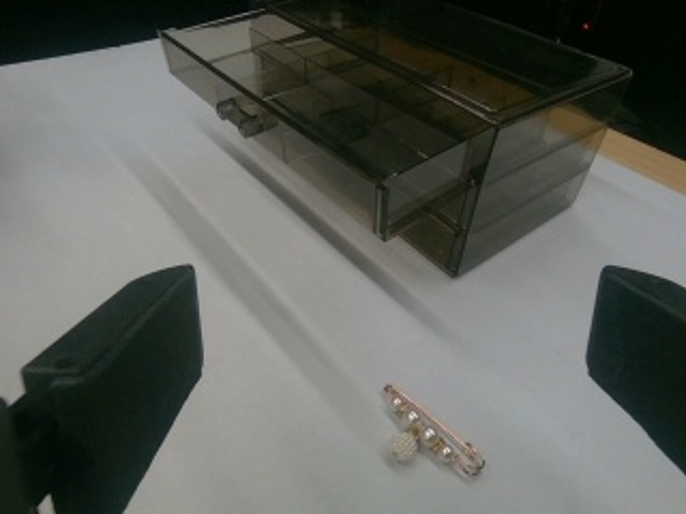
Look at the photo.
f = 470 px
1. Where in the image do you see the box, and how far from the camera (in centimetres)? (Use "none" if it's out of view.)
[489, 129], 21.9 centimetres
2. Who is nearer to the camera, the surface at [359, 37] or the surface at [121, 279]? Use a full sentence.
Weighing the surface at [359, 37] against the surface at [121, 279] for camera distance, the nearer is the surface at [121, 279].
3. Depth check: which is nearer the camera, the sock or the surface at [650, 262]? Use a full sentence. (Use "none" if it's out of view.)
none
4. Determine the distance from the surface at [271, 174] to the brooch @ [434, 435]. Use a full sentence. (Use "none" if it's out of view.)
The actual distance between the surface at [271, 174] and the brooch @ [434, 435] is close to 23.4 centimetres.
